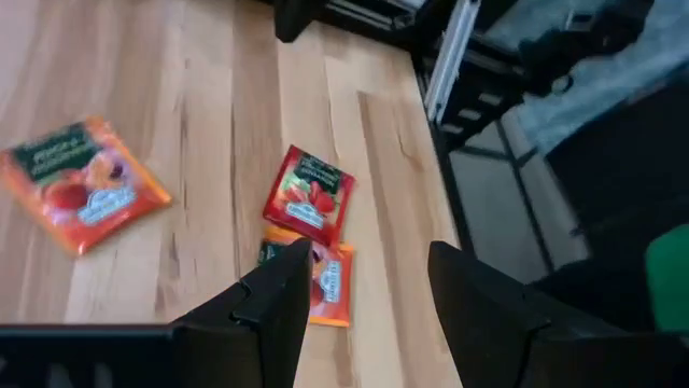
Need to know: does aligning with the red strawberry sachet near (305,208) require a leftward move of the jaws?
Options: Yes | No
Yes
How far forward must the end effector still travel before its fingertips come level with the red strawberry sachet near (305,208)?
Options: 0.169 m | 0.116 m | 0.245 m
0.169 m
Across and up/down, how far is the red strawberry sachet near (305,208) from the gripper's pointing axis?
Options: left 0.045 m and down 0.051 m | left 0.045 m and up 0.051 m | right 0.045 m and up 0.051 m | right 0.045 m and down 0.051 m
left 0.045 m and down 0.051 m
